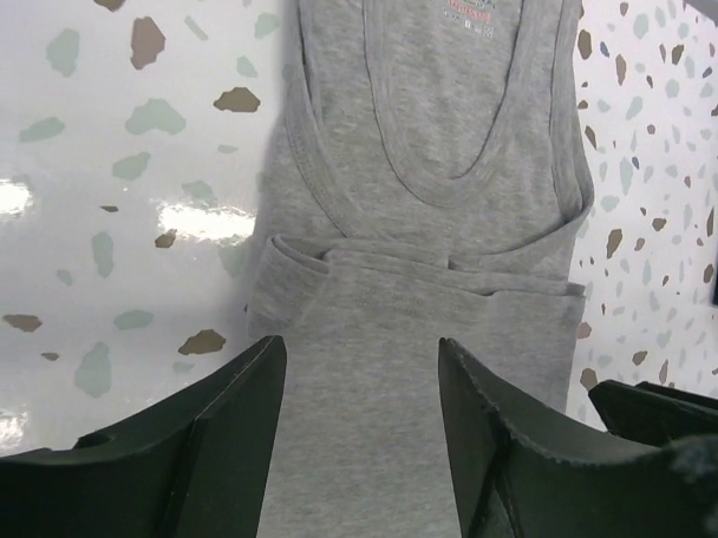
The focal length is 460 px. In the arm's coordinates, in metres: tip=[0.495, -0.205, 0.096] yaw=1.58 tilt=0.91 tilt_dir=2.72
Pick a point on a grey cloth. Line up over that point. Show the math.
Grey cloth: at (426, 198)
Where the gripper would land: (297, 320)
Offset right in the picture ≈ 0.079 m
Offset up in the picture ≈ 0.059 m
Picture right, in the arm's axes = (cos(yaw), sin(yaw)) = (cos(1.58), sin(1.58)) = (-0.009, 1.000)
Picture up, in the arm's axes = (-sin(yaw), cos(yaw)) = (-1.000, -0.009)
Move = offset right * picture right + offset up * picture up = 0.079 * (-0.009, 1.000) + 0.059 * (-1.000, -0.009) = (-0.060, 0.078) m
Goal = tip + move = (0.495, -0.205) + (-0.060, 0.078) = (0.435, -0.127) m
Distance to move = sqrt((-0.060)^2 + 0.078^2) = 0.098 m
Lined up to begin with (within 0.02 m)? 0.098 >= 0.02, so no
